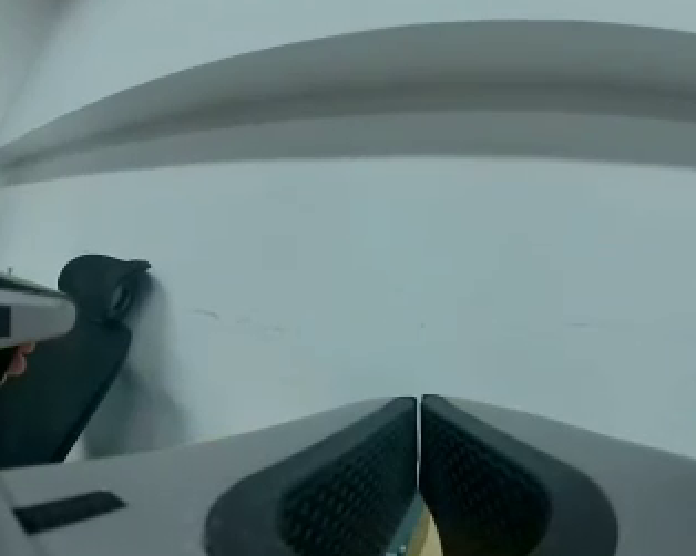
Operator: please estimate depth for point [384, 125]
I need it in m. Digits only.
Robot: 0.612
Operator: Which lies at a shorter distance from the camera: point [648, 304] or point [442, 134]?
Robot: point [648, 304]
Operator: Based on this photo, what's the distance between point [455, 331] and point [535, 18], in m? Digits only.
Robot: 0.509
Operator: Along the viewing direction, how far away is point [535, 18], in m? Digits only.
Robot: 0.353
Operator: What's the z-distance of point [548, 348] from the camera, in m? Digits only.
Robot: 0.450
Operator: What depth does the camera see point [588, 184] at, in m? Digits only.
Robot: 0.445
